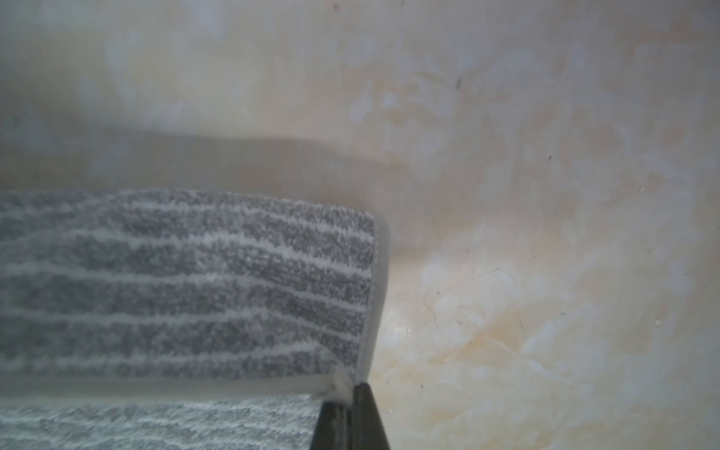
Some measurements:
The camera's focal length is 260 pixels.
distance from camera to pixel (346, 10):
4 inches
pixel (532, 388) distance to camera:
6 inches
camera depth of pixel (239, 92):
4 inches
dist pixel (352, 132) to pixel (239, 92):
2 inches
